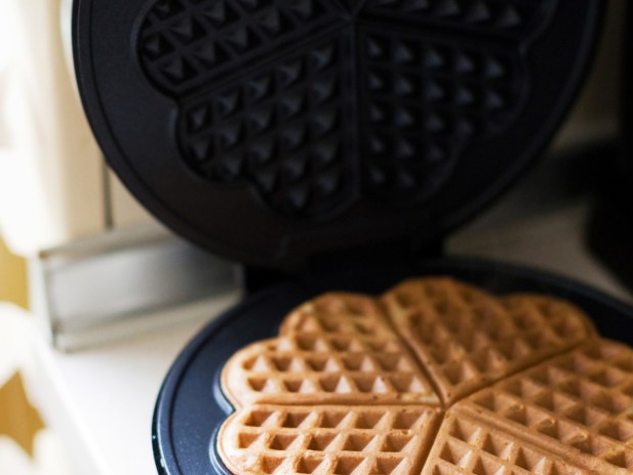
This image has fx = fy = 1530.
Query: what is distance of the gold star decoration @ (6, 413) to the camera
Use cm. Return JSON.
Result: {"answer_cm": 75.4}
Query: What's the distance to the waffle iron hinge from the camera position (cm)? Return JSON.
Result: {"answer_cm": 72.0}
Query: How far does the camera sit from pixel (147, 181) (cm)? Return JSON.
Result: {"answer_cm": 65.4}
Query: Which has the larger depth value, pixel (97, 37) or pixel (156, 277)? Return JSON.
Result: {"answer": "pixel (156, 277)"}
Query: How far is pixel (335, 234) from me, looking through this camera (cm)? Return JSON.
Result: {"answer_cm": 70.6}
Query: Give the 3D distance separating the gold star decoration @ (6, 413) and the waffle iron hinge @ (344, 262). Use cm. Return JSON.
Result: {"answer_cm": 18.4}
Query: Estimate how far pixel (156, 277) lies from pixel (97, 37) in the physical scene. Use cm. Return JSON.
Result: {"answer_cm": 14.9}
